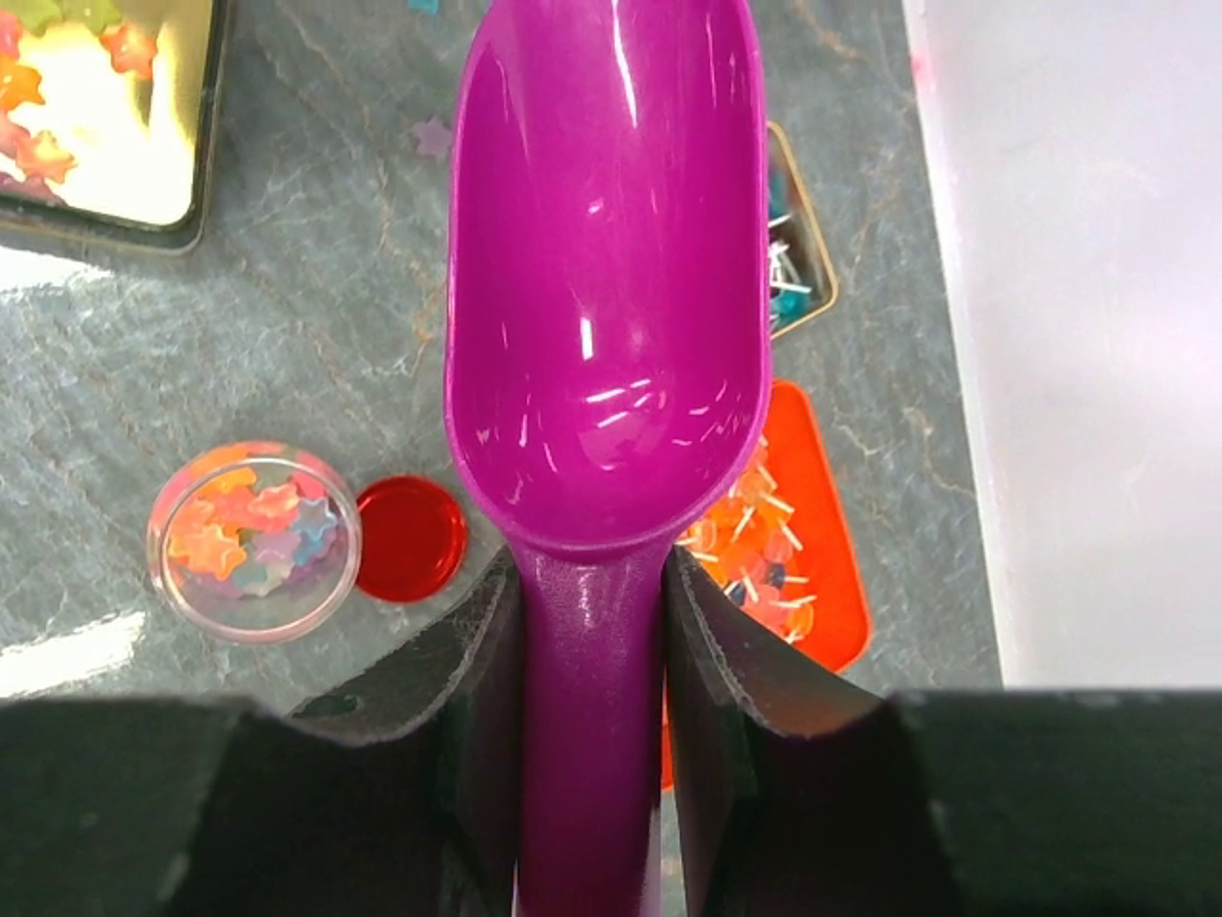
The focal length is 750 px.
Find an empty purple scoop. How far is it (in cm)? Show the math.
Pixel: (602, 287)
Edges: (455, 458), (747, 458)
Apparent span = 747 - 455 = 292 px
Actual span ≈ 4.8 cm
Distance = focal length × actual span / apparent span = 750 × 4.8 / 292 = 12.3 cm
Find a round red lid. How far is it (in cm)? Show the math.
Pixel: (409, 539)
Edges: (413, 474), (413, 602)
Apparent span = 602 - 474 = 128 px
Actual span ≈ 6.6 cm
Distance = focal length × actual span / apparent span = 750 × 6.6 / 128 = 38.7 cm
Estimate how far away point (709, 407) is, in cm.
12.7
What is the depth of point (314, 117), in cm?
36.5
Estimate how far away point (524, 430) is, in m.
0.128
